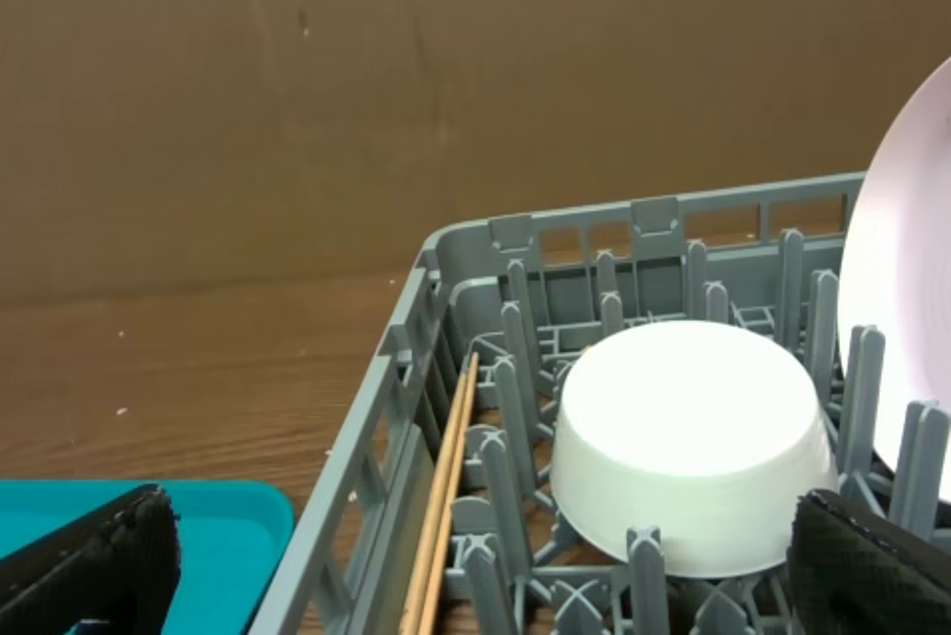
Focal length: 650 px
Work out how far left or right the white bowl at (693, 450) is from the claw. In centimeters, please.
right: 7
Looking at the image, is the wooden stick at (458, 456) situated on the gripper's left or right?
left
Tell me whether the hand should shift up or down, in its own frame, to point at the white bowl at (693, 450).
down
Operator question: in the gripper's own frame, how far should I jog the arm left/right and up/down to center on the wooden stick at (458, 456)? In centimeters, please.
left: 1, down: 16
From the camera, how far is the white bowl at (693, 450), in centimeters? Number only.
23
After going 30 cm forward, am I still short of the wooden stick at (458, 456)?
no
